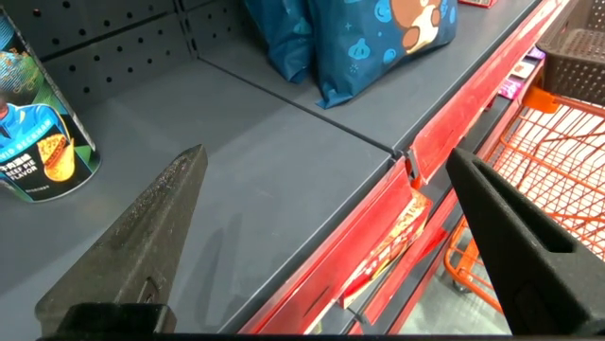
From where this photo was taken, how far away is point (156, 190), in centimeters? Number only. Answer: 9.6
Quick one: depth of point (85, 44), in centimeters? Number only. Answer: 27.7
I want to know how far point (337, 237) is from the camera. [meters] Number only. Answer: 0.205
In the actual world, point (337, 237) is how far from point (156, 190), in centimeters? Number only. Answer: 13.5
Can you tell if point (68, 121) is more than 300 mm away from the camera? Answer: no
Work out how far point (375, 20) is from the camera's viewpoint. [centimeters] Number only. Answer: 25.2
